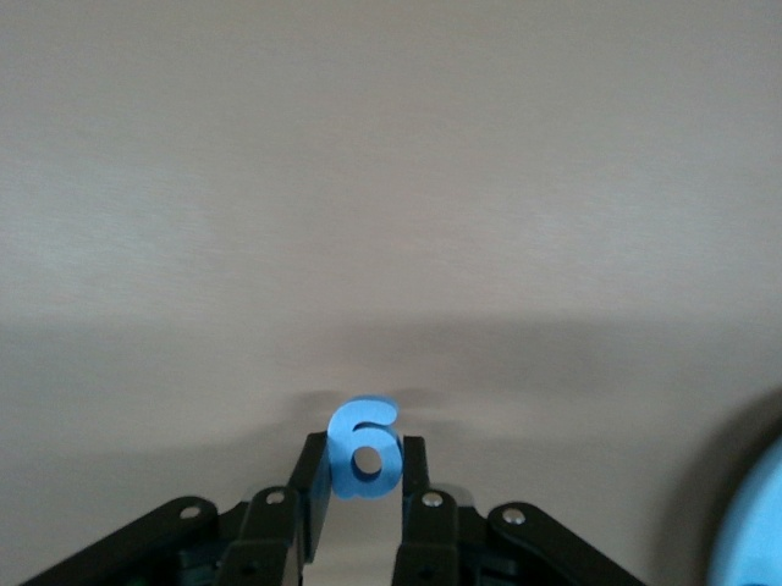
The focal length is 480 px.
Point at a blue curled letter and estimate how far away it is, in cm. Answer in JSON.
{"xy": [359, 424], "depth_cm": 15.5}
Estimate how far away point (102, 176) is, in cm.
17.7
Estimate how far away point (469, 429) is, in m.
0.194
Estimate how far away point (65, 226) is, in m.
0.175
